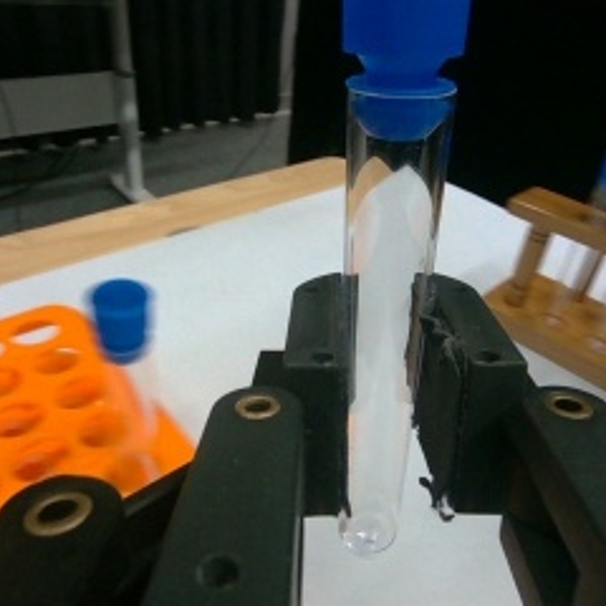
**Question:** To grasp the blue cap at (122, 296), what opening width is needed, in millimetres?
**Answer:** 14 millimetres.

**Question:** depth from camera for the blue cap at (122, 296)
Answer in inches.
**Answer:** 5.7 inches.

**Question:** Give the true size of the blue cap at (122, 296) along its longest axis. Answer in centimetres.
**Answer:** 2.3 centimetres.

